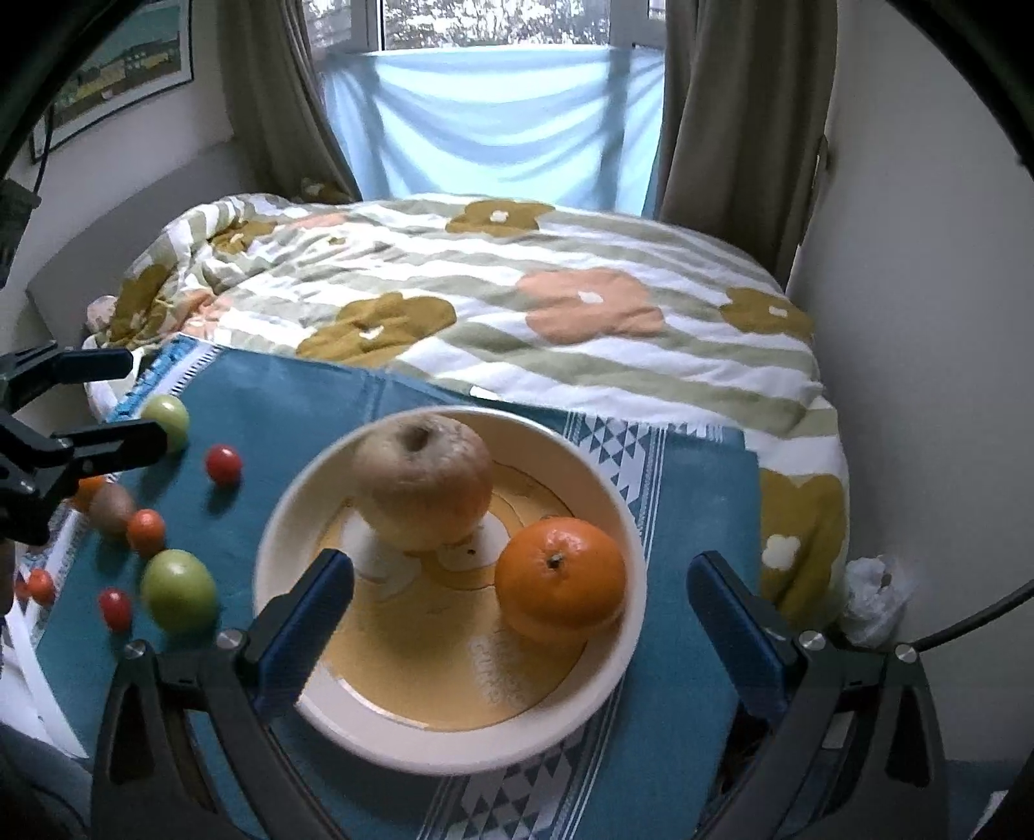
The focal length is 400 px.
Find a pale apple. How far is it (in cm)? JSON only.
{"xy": [424, 482], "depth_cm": 17.1}
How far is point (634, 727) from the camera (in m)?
0.152
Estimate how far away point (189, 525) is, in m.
0.218
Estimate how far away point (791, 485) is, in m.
0.431
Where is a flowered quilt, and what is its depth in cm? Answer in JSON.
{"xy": [517, 304], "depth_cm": 69.6}
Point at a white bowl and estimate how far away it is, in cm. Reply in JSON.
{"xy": [621, 517], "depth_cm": 19.4}
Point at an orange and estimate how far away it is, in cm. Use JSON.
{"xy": [563, 579], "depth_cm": 15.4}
